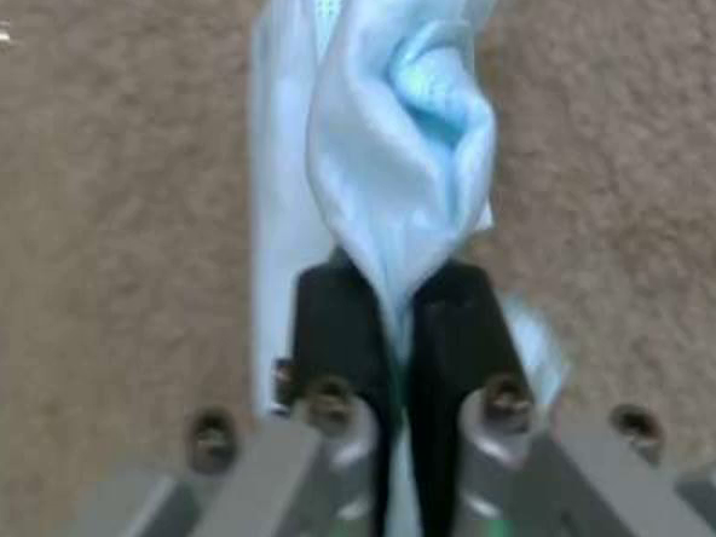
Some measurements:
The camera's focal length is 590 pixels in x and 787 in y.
Question: How far into the scene is the pale blue tissue seen at <400, 102>, counting from the camera in inches? Tell me briefly.
Answer: 4.6 in, roughly.

Question: Which one's nearer, pixel <460, 532> or pixel <42, 145>? Tell me briefly.
Answer: pixel <460, 532>

Question: Range to pixel <630, 148> in inches? Tell me briefly.
Answer: Close to 5.7 in.

Question: how far away is pixel <235, 209> from the camera in this shot
Measure in inches. Answer in a sentence.
Answer: It's roughly 6.0 in from the lens.

Question: Say how far the pale blue tissue seen at <400, 102> is from pixel <711, 276>. Measure in inches. Tell me briefly.
Answer: Around 3.3 in.

Question: Is it more than 8.5 in from the camera to pixel <595, 179>?
Answer: no

Question: Tell me the distance between pixel <595, 179> and pixel <460, 532>. Measure in inches. Tell me briefly.
Answer: 3.2 in or so.

Question: the depth at pixel <711, 276> in inches? Tell me briefly.
Answer: Maybe 5.6 in.

